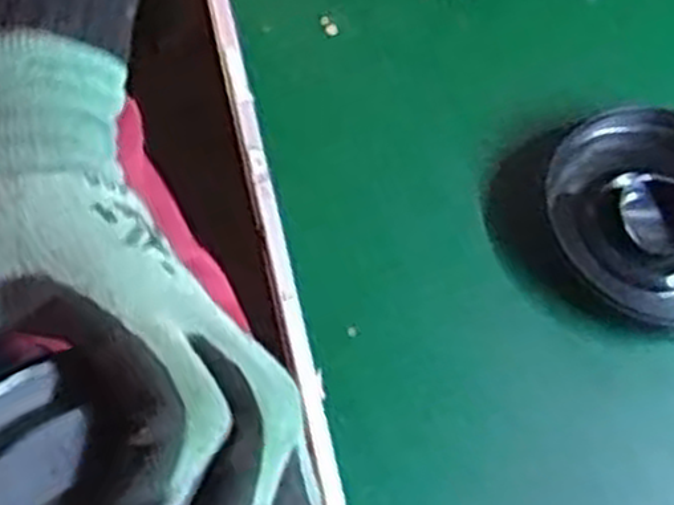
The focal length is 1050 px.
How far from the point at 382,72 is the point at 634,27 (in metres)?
0.158

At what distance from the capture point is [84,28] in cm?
32.2

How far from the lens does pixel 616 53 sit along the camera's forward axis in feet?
2.033

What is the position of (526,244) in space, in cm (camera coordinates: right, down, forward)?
(9.8, -0.4, 55.5)

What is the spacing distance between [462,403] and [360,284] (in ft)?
0.253

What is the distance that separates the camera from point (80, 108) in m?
0.321

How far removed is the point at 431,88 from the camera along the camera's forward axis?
589 mm

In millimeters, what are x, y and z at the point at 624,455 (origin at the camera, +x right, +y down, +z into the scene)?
(136, 96, 519)

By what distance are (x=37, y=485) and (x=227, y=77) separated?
0.352 meters

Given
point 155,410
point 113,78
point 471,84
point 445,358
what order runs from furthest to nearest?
point 471,84 > point 445,358 > point 113,78 > point 155,410

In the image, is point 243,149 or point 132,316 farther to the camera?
point 243,149

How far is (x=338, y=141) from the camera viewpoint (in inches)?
22.43

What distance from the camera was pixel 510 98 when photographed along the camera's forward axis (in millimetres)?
593

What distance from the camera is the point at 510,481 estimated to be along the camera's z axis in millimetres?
511

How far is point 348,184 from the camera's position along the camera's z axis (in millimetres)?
561

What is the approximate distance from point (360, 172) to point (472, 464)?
0.161 m

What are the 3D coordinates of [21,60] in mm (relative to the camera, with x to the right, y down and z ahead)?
(-96, -59, 311)

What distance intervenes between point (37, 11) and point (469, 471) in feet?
1.008

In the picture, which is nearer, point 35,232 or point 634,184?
point 35,232

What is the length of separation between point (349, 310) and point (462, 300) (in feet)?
0.194

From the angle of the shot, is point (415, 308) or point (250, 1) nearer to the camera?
point (415, 308)

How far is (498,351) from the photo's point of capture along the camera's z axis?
53.3 centimetres

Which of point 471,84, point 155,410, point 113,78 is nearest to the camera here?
point 155,410
